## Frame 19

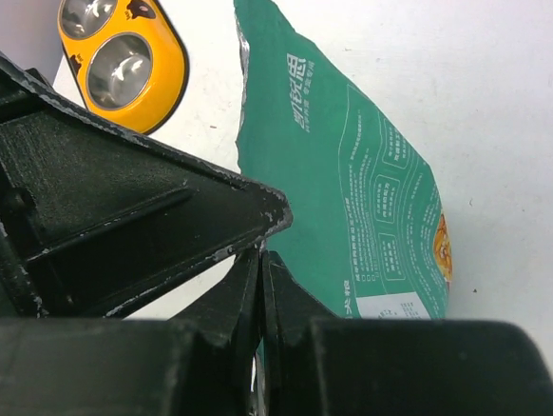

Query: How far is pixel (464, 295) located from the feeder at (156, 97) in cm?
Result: About 52 centimetres.
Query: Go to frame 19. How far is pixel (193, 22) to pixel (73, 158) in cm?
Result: About 62 centimetres.
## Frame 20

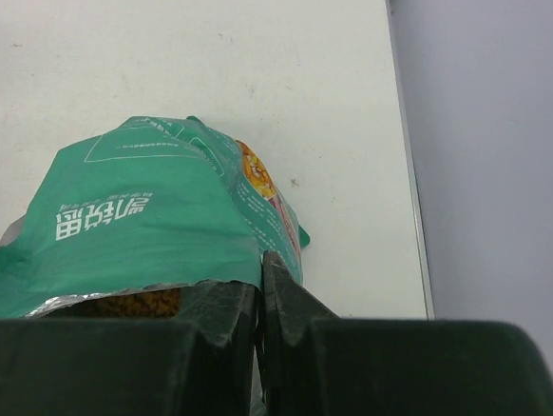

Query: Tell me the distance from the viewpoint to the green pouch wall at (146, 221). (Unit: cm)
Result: About 13 centimetres.
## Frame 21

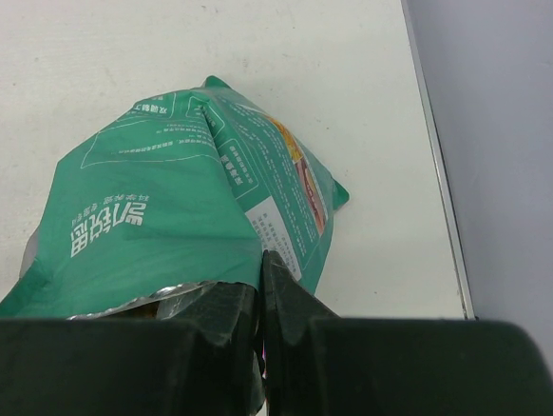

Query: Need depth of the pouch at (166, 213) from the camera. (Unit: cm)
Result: About 14 centimetres.
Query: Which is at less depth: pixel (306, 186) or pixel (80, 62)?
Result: Pixel (306, 186).
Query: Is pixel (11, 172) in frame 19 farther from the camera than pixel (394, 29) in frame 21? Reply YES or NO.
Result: NO.
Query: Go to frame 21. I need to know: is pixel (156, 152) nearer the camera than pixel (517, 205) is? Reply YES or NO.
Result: YES.
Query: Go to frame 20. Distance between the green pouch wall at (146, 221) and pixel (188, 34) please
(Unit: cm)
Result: About 45 centimetres.
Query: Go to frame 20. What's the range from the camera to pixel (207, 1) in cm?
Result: About 53 centimetres.
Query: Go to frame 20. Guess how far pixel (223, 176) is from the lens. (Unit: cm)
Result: About 18 centimetres.
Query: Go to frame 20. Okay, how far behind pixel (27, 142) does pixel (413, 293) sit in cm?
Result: About 10 centimetres.
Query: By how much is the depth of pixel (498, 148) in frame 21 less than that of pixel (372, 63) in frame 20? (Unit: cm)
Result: 12 centimetres.
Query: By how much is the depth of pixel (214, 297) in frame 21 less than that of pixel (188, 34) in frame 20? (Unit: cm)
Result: 42 centimetres.
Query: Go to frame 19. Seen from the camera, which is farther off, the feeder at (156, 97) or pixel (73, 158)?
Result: The feeder at (156, 97).
